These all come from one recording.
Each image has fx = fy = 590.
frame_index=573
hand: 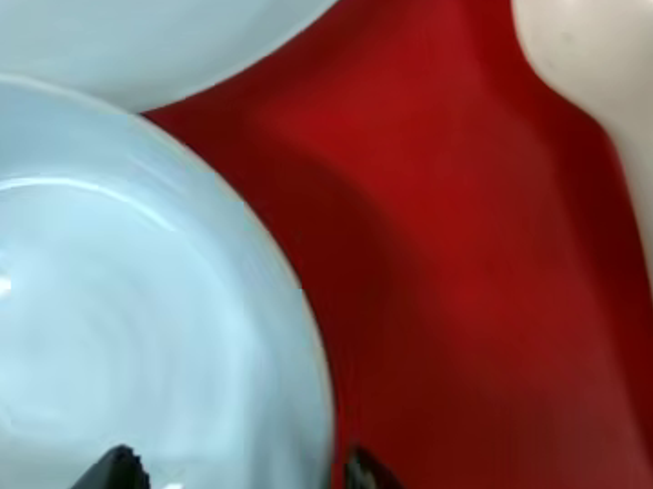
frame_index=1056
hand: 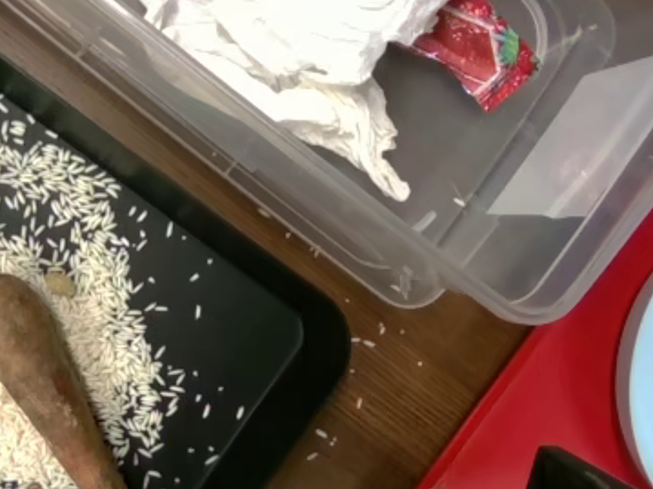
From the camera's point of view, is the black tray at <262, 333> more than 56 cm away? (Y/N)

N

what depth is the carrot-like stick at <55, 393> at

22.6 cm

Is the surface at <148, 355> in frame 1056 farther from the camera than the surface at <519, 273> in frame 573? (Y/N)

Y

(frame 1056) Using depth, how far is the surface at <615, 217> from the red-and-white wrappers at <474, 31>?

12.2 cm

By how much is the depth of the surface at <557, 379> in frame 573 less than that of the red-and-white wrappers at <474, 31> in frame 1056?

13.6 cm

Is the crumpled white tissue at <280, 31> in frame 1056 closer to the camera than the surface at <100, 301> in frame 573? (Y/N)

N

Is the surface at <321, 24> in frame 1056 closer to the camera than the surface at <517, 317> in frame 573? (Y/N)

N

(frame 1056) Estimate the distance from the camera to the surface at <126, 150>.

25.3 cm

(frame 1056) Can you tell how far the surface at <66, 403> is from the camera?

23.0 cm

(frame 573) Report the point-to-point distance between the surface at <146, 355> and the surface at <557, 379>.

9.9 cm

